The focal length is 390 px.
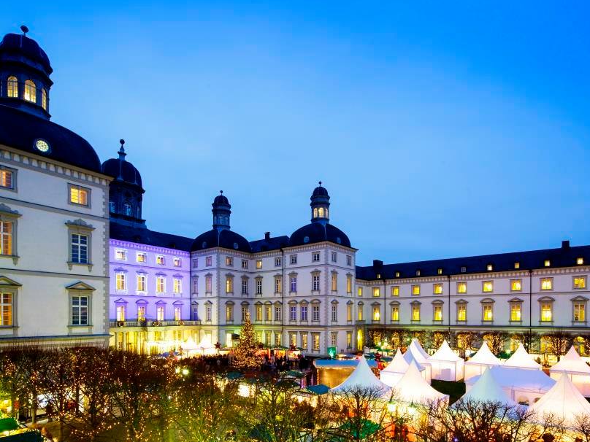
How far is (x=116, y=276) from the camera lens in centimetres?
4947

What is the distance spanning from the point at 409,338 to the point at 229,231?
30351mm

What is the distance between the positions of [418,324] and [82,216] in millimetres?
46568

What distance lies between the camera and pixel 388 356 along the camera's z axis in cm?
4551

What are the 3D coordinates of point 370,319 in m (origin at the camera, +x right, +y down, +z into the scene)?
(12.29, 15.93, 62.82)

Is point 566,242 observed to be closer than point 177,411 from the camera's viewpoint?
No

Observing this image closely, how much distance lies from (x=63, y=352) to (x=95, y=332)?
4.75 m

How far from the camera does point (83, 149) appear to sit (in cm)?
3027

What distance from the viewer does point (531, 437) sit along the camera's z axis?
1338 cm

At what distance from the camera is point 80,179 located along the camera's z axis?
2928 centimetres

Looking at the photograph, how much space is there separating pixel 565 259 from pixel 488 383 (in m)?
37.6

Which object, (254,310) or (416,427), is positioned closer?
(416,427)

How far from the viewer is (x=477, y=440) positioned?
35.1 feet

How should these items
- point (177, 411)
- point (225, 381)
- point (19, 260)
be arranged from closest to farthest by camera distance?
point (177, 411)
point (225, 381)
point (19, 260)

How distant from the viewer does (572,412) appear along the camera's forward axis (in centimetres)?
1707

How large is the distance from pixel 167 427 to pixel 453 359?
2543 centimetres

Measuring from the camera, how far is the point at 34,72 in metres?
30.4

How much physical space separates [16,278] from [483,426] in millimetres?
27167

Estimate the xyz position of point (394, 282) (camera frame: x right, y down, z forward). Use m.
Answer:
(15.73, 9.75, 60.93)

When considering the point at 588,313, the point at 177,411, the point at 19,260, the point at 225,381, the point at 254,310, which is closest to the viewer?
the point at 177,411

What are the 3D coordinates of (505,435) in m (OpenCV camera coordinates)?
(6.44, 6.58, 11.62)

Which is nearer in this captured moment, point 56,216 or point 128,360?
point 128,360

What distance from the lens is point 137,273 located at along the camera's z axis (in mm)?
51600
